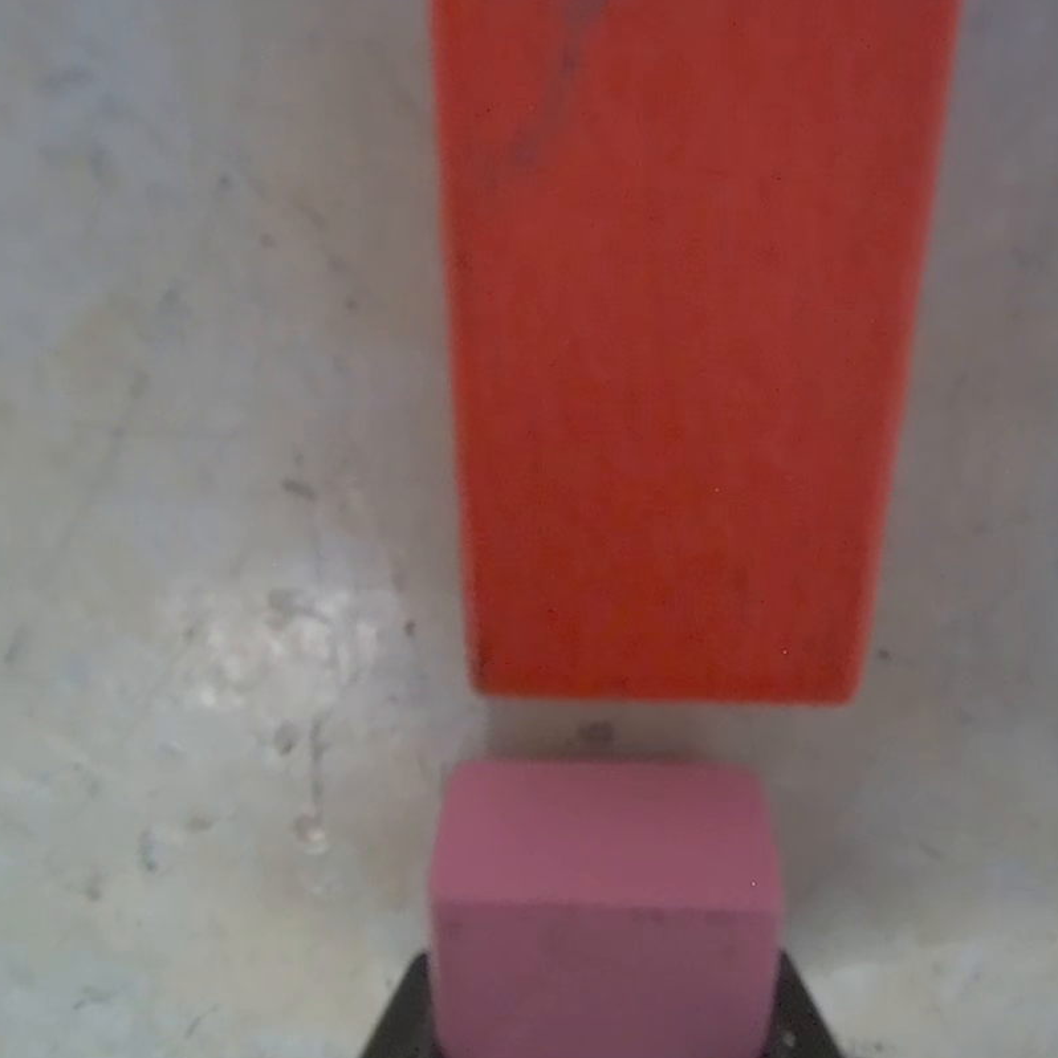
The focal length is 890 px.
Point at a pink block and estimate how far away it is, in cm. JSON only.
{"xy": [609, 870], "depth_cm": 7.1}
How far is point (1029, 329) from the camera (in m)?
0.070
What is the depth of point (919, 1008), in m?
0.100
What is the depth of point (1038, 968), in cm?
9.7
